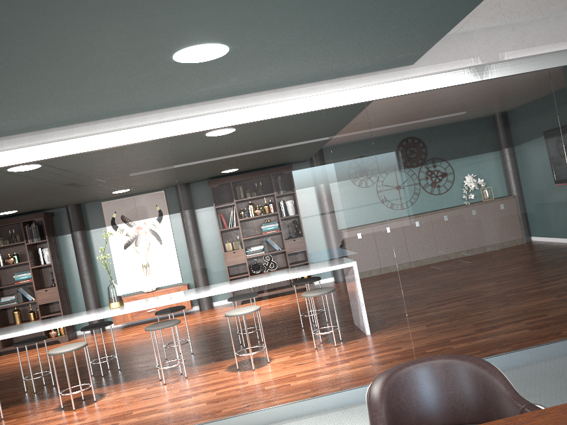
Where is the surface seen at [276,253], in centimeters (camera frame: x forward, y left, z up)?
(364, 4, -26)

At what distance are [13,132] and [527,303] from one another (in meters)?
3.35

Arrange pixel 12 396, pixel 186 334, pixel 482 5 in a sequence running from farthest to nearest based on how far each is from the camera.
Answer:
pixel 12 396 → pixel 186 334 → pixel 482 5

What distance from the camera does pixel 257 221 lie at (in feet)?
11.9

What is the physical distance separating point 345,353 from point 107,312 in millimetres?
2584

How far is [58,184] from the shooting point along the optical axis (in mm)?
6209

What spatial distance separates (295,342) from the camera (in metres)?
3.64

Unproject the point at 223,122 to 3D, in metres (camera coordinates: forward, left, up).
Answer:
(3.61, 0.38, 0.56)

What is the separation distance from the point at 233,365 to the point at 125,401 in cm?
168

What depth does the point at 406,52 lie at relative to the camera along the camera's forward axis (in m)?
3.24

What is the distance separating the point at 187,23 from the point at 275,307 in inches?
79.0

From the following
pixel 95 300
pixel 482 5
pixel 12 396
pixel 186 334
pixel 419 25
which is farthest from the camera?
pixel 95 300

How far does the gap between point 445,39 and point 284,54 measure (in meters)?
1.37

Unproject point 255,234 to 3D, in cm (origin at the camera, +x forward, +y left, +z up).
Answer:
(363, 18, -14)

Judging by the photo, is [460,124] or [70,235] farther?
[70,235]

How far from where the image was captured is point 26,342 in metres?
5.81

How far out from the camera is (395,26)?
2.69m

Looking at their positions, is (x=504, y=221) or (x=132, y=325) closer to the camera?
(x=504, y=221)

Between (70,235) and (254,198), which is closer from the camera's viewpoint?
(254,198)

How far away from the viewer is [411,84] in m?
3.70

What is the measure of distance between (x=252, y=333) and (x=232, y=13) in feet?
6.93

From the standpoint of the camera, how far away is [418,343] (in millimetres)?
3698

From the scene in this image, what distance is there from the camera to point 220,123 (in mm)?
3609
